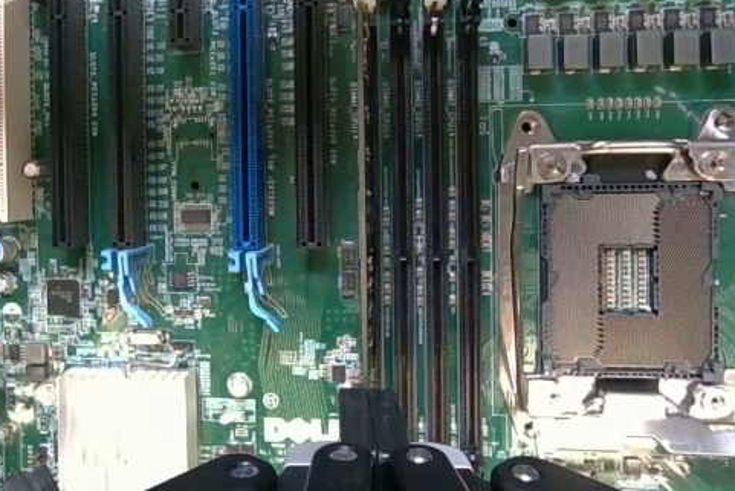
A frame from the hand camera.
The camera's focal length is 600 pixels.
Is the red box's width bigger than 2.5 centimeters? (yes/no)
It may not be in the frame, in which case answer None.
None
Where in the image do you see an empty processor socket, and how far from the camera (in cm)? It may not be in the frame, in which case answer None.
x=627, y=266, 18 centimeters
